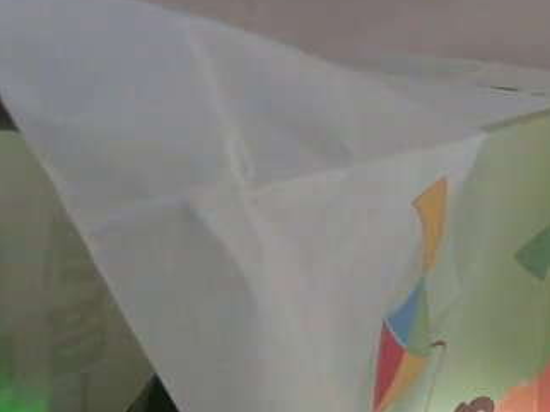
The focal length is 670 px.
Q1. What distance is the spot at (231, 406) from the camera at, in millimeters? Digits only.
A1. 63

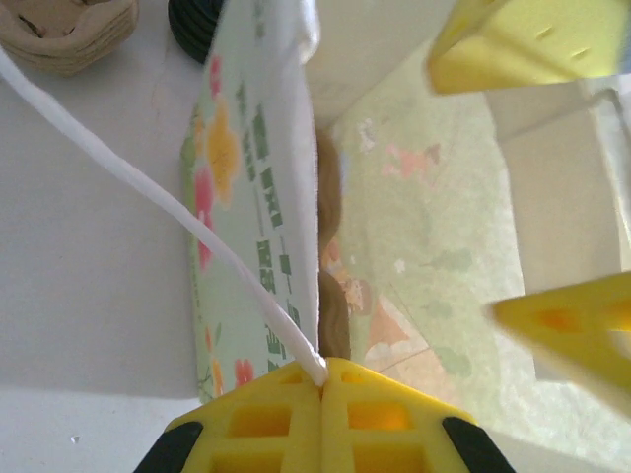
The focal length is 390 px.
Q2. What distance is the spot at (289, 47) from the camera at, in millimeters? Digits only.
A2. 87

